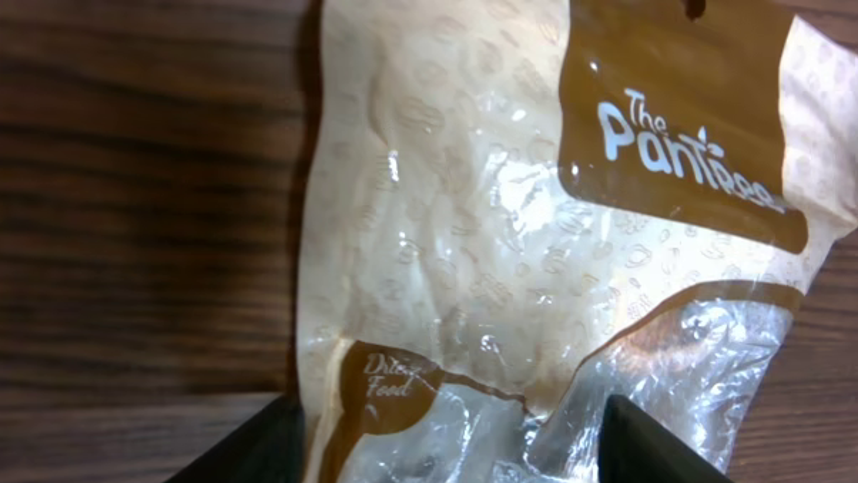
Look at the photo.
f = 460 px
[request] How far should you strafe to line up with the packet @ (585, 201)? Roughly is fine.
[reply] 3 cm to the right.
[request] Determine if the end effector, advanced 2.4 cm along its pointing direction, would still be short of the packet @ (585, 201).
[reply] Nope.
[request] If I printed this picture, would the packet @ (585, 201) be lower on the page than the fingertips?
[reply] Nope.
